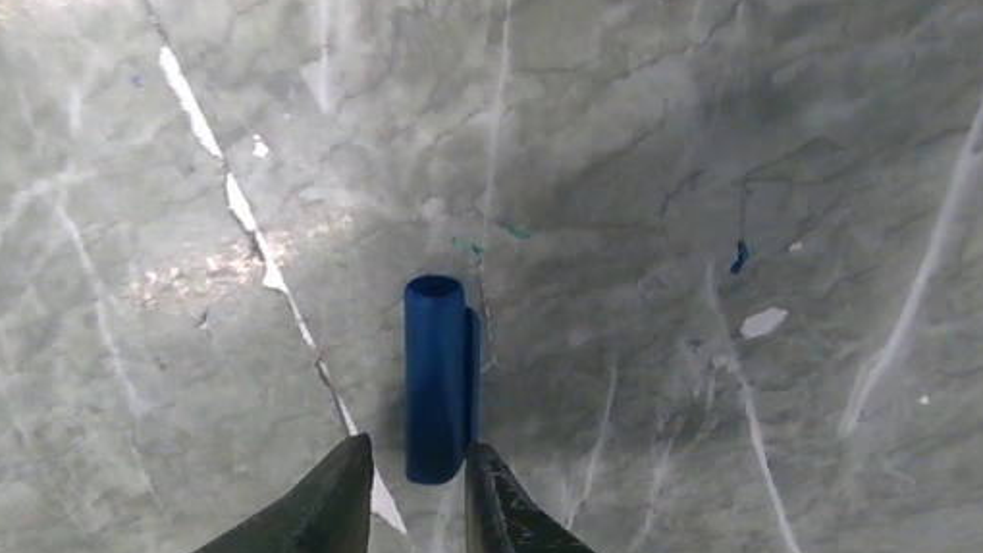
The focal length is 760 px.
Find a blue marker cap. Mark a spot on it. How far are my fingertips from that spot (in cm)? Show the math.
Where the fingertips would meet: at (420, 455), depth ≈ 14.9 cm
Blue marker cap: at (442, 376), depth ≈ 14.3 cm
Ahead = object depth - fingertip depth = 14.3 - 14.9 = -0.6 cm
Right of the fingertips ≈ 0.4 cm
Down from the fingertips ≈ -1.5 cm
Total distance = sqrt(ahead^2 + right^2 + down^2) = sqrt((-0.6)^2 + 0.4^2 + (-1.5)^2) = 1.7 cm
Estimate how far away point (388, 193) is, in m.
0.133
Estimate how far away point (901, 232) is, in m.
0.131
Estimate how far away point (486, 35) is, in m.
0.119
